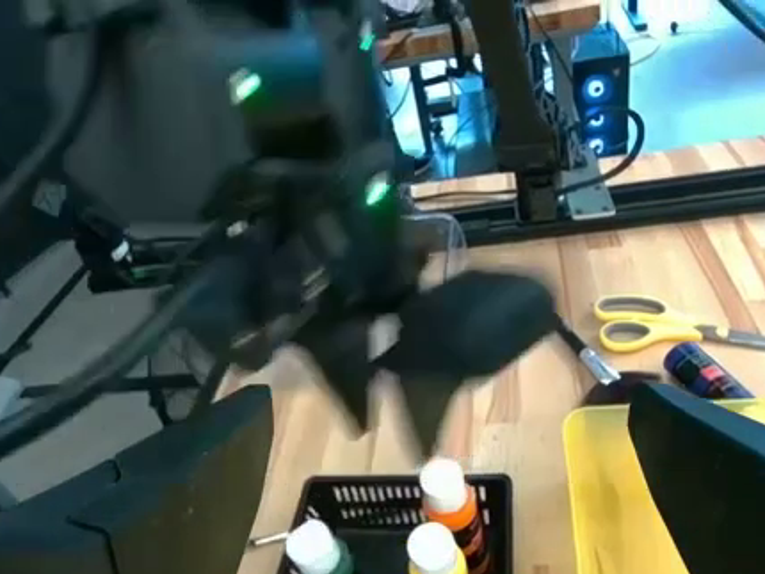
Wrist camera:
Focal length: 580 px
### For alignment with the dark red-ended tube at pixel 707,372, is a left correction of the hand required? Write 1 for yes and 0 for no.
0

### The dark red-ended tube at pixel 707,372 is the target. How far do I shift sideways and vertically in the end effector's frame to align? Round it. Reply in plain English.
You'd move 9 inches to the right and 6 inches down.

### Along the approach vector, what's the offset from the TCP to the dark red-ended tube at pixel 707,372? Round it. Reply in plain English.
Approx. 13 inches.

